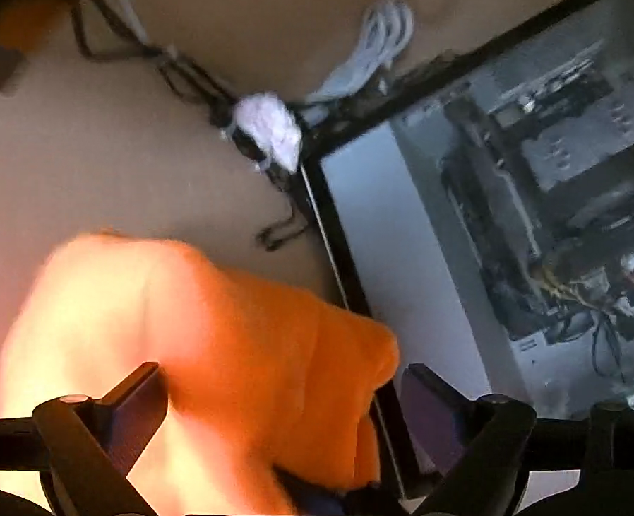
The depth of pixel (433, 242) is 45.4 cm.
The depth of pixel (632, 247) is 36.3 cm.
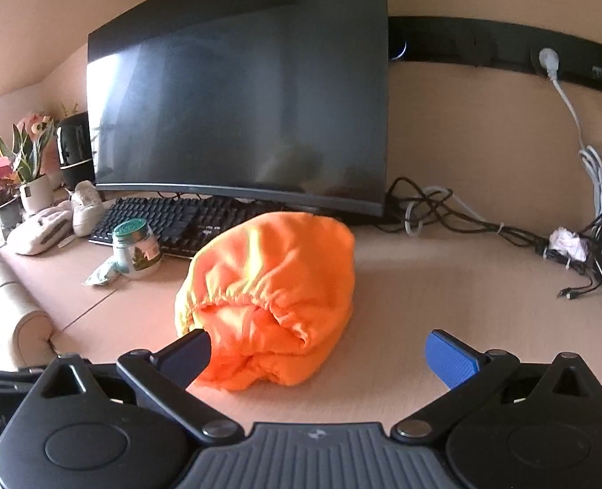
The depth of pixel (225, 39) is 42.3 cm.
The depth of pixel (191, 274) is 34.4 cm.
